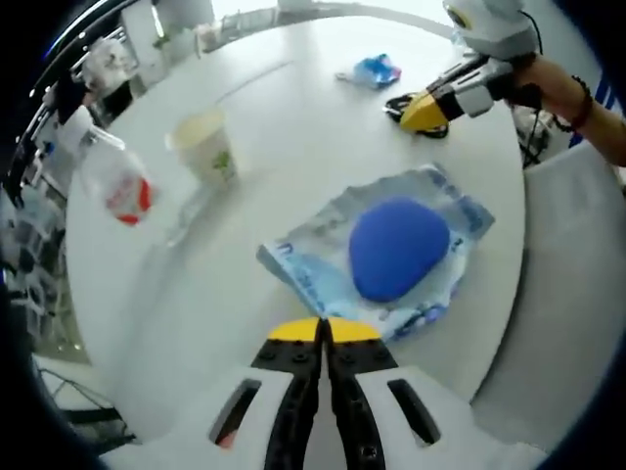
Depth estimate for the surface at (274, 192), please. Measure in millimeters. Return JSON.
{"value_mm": 208}
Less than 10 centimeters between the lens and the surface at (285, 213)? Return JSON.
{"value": false}
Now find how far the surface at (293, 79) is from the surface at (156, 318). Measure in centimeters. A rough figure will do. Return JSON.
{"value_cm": 44}
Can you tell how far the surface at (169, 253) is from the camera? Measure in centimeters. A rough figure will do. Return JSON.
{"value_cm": 18}
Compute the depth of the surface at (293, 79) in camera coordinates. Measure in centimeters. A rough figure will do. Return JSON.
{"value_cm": 33}
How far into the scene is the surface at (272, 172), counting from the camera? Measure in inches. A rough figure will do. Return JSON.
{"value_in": 9}
